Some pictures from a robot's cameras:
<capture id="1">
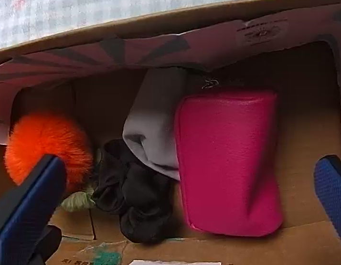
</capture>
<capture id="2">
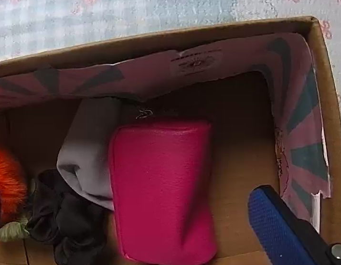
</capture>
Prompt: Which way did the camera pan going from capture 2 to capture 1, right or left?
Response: left

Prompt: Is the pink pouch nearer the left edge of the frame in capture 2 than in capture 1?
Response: yes

